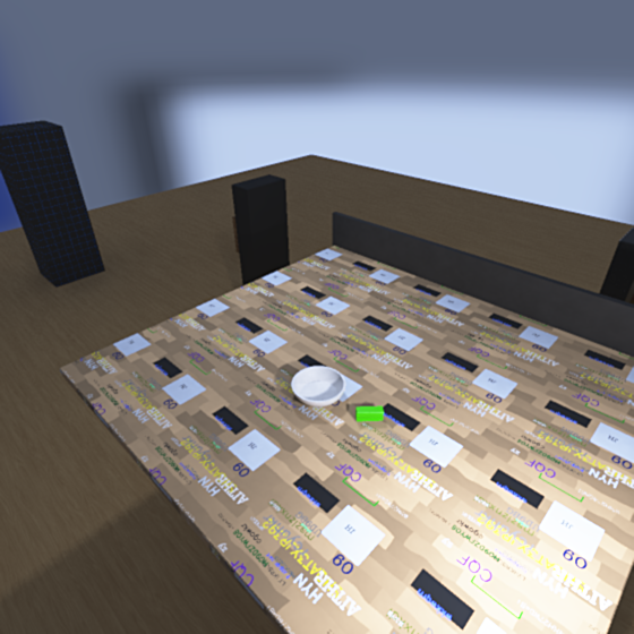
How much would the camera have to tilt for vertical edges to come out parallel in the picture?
33°
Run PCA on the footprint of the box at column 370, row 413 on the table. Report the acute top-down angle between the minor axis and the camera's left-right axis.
88°
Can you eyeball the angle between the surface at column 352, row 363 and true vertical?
90°
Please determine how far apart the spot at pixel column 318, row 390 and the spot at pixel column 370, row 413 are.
146 mm
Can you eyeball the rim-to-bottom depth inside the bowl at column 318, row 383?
29 mm
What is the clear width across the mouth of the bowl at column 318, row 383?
116 mm
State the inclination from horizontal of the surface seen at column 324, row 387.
1°
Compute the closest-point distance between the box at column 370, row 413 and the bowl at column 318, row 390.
43 mm
